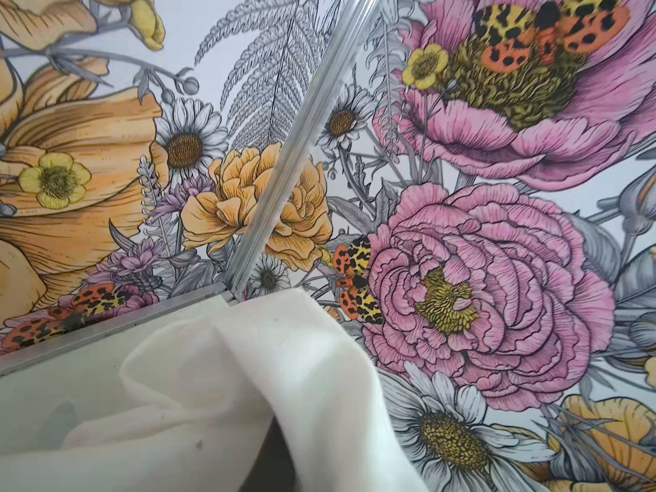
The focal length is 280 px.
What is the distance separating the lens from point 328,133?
514 millimetres

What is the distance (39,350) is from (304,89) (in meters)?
0.555

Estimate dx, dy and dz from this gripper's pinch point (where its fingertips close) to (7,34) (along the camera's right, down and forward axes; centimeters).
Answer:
(-24.9, -20.5, 10.6)

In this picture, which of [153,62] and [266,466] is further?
[153,62]

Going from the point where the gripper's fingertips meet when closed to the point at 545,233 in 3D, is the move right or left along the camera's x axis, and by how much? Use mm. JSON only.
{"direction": "right", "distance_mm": 293}

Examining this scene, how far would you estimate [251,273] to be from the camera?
2.221 ft

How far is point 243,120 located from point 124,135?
167 mm

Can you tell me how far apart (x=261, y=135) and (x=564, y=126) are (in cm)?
42.9

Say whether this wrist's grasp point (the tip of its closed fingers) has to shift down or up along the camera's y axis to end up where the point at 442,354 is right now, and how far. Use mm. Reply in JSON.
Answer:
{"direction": "down", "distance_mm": 121}

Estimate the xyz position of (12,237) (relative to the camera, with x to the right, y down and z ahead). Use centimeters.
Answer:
(-34.7, -0.9, 28.8)

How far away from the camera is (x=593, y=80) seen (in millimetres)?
332

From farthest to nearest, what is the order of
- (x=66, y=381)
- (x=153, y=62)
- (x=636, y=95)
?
(x=66, y=381) → (x=636, y=95) → (x=153, y=62)

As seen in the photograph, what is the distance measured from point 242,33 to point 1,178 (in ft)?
0.975

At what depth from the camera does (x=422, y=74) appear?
0.419m

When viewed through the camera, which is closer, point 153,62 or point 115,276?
point 153,62

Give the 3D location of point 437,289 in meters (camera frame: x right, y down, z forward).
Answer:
(0.177, 0.065, 0.460)

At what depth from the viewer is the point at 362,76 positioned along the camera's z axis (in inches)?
18.30

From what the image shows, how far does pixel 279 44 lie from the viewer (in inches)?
15.25

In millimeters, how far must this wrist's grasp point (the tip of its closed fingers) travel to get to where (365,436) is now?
31

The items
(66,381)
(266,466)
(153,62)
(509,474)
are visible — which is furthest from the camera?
(509,474)

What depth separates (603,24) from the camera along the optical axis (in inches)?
12.57

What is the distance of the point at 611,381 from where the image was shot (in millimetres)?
372

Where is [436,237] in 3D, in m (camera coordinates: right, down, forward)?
(0.172, -0.014, 0.448)

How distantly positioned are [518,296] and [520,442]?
21.1cm

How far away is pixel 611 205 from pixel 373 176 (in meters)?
0.304

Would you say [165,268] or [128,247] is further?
[165,268]

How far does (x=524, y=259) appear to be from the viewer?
396mm
